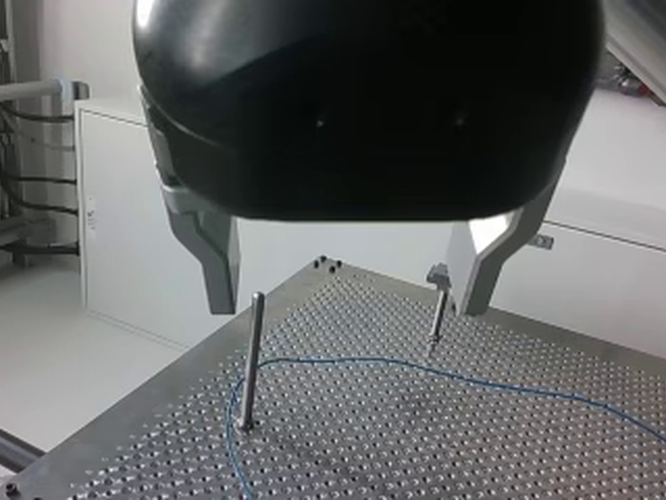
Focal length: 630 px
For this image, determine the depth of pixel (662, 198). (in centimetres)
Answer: Depth: 151.4 centimetres.
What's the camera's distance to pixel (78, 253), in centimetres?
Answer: About 226.0 centimetres from the camera.
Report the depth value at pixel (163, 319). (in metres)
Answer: It's roughly 1.957 metres from the lens.
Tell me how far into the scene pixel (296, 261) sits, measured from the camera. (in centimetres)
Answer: Approximately 168.2 centimetres.
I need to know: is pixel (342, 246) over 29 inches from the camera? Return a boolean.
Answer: true
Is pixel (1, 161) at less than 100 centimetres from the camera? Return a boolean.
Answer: false
